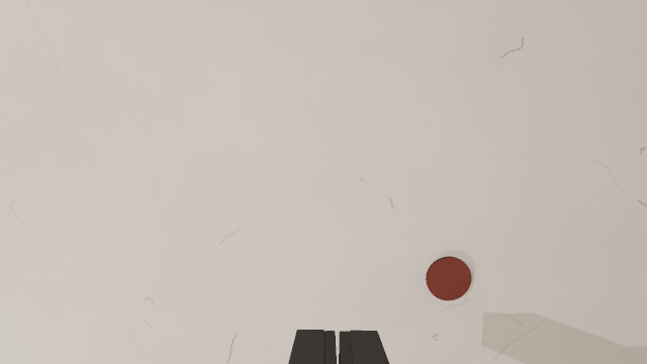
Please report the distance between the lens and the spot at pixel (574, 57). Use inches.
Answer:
It's about 7.1 in away.
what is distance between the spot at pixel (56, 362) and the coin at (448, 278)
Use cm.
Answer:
It's about 17.0 cm.
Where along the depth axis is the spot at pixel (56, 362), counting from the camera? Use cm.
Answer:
Somewhere near 19.8 cm.
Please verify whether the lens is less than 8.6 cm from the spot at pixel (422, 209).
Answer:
no
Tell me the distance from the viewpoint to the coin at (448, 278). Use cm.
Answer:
I'd say 19.2 cm.
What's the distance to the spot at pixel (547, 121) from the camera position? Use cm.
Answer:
18.5 cm from the camera.
